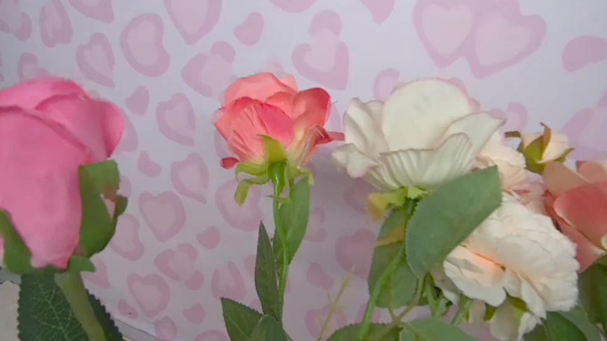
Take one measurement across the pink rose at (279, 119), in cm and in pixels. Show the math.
Physical size ~ 7.6 cm
Opposite edges: (213, 121), (326, 119)
Apparent size = sqrt((326 - 213)**2 + (121 - 119)**2) = 113 px
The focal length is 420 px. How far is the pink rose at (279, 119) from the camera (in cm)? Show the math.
Depth = focal length * physical size / apparent size = 420 * 7.6 / 113 = 28.2 cm
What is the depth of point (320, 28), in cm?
45.7
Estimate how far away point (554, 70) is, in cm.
40.3
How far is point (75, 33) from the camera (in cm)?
54.4
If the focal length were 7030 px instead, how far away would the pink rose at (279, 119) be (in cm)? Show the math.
Depth = focal length * physical size / apparent size = 7030 * 7.6 / 113 = 472.8 cm
